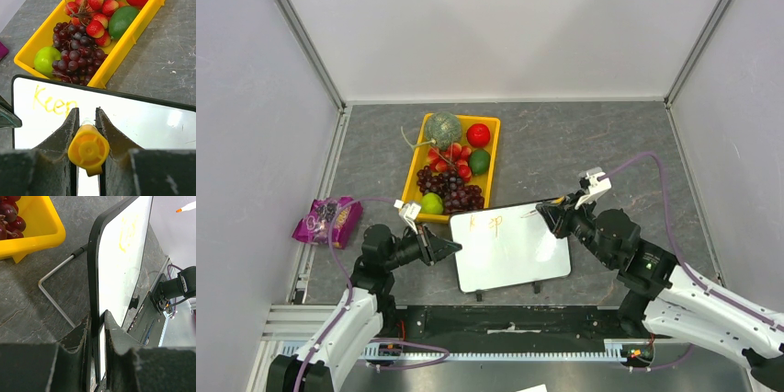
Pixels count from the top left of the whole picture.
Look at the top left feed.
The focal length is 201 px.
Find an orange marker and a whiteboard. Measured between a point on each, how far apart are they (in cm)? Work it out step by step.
Orange marker: at (89, 149), depth ≈ 7.7 cm
Whiteboard: at (148, 125), depth ≈ 24.2 cm
Difference in the image plane ≈ 7.3 cm
Depth difference = 24.2 − 7.7 = 16.5 cm
Straight-line distance = √(difference in the image plane² + depth difference²) = √(7.3² + 16.5²) = 18.0 cm
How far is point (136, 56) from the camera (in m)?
0.446
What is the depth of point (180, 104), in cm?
22.3
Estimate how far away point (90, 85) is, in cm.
37.8
